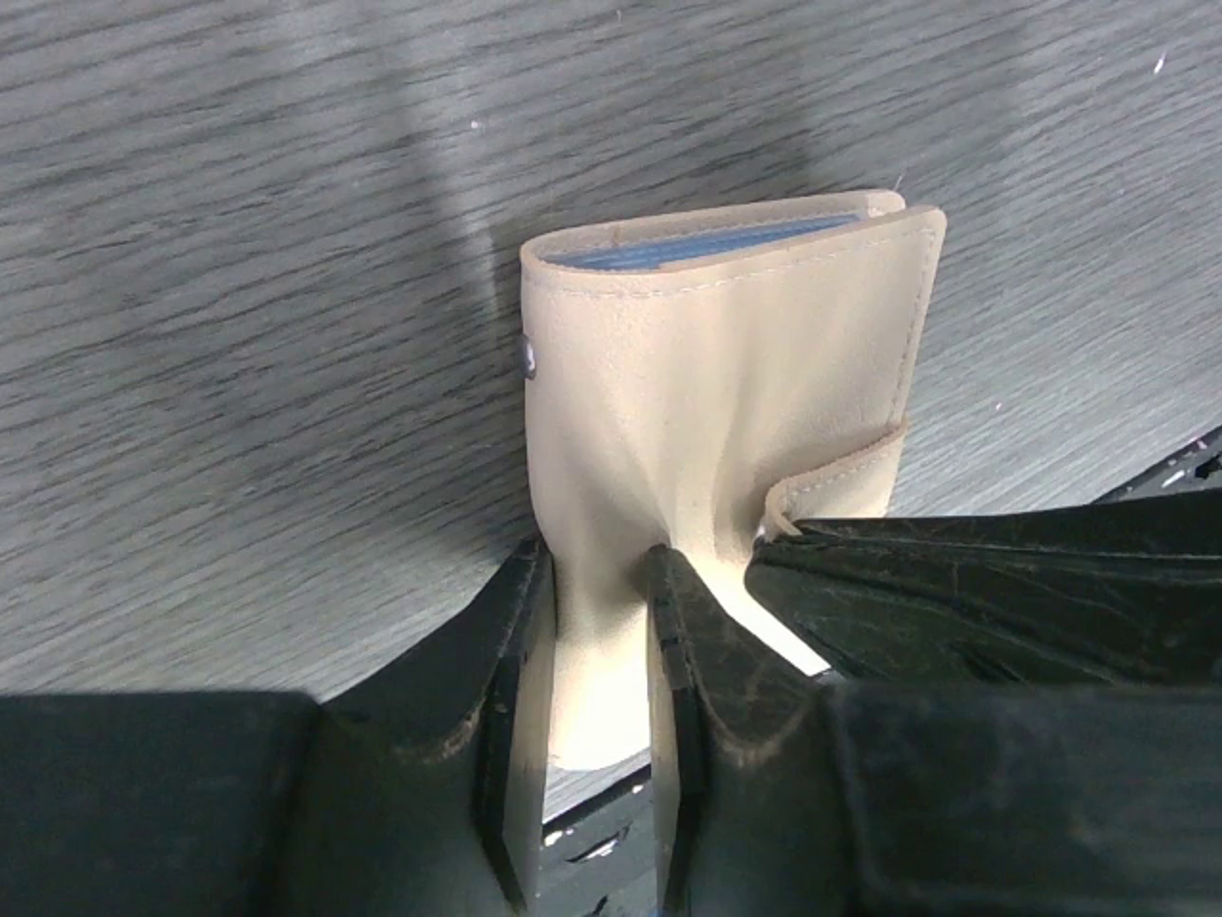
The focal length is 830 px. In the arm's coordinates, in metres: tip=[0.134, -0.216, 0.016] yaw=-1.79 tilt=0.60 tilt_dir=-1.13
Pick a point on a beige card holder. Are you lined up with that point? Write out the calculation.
Beige card holder: at (724, 323)
Spot straight below the gripper: (591, 562)
Gap right in the image ≈ 0.016 m
Gap up in the image ≈ 0.048 m
Image right, in the arm's axes = (cos(yaw), sin(yaw)) = (cos(-1.79), sin(-1.79)) = (-0.217, -0.976)
Image up, in the arm's axes = (-sin(yaw), cos(yaw)) = (0.976, -0.217)
Move = gap right * image right + gap up * image up = 0.016 * (-0.217, -0.976) + 0.048 * (0.976, -0.217) = (0.043, -0.026) m
Target = tip + move = (0.134, -0.216) + (0.043, -0.026) = (0.177, -0.242) m
Length of the move = sqrt(0.043^2 + (-0.026)^2) = 0.050 m
Lined up (within 0.02 m)? 0.050 >= 0.02, so no
